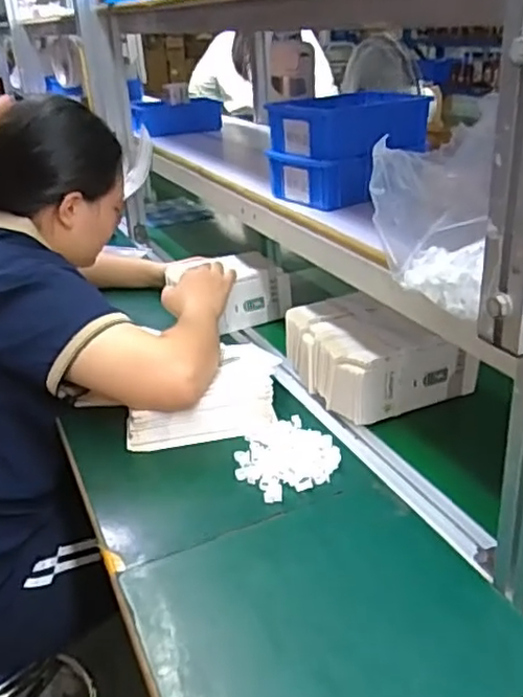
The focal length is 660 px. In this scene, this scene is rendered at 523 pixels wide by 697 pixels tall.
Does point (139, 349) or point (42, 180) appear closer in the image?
point (139, 349)

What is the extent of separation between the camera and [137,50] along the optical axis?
224.0cm

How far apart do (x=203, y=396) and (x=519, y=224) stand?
481 millimetres

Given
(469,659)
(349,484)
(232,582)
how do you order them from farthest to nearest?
(349,484) → (232,582) → (469,659)

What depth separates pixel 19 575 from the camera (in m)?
0.87

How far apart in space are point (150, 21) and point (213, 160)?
1.001 ft

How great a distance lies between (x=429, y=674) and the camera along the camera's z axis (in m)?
0.49

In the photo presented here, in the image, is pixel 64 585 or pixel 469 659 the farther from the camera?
pixel 64 585

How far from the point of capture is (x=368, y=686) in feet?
1.61

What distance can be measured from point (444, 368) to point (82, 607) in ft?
1.99

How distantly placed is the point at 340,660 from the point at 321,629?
0.03 metres

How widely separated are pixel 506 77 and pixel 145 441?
0.56 metres

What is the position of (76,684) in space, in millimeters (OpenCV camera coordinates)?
(-364, 664, 1309)

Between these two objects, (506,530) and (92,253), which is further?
(92,253)

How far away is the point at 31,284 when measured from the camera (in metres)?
0.82

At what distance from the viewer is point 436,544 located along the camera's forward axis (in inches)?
24.85

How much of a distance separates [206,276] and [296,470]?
39.0 centimetres

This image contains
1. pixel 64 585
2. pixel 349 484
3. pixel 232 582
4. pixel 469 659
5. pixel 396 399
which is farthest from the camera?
pixel 64 585

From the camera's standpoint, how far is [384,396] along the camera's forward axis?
801mm

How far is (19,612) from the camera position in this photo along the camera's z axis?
882 millimetres

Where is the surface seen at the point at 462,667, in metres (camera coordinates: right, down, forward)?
(0.151, 0.240, 0.494)

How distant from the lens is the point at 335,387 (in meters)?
0.82

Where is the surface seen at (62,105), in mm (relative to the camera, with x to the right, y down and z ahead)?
(-273, -333, 916)
